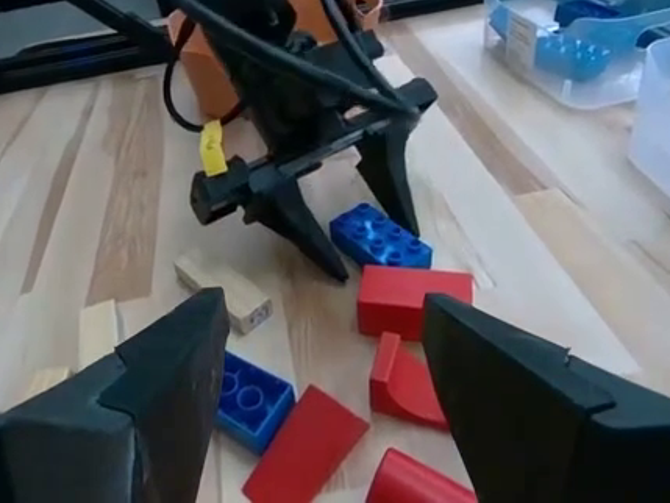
To get to the smooth red rounded-end block @ (408, 481), must the blue block @ (255, 395) move right or left in the picture?

right

In the image, should the blue block @ (255, 395) move up or down to reach the smooth red rounded-end block @ (408, 481)?

down

